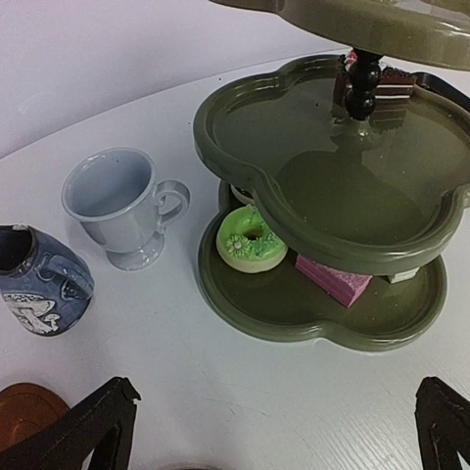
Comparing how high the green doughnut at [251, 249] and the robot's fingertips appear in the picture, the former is higher.
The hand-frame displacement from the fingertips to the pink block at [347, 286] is 6 cm right, 8 cm down and 17 cm forward.
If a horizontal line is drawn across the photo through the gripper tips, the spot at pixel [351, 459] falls below it.
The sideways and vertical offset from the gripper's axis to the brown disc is 22 cm left and 14 cm down.
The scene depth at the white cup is 30 cm.
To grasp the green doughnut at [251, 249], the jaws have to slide left.
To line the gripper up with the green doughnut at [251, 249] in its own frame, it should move 2 cm left and 5 cm down.
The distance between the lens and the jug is 23 cm.
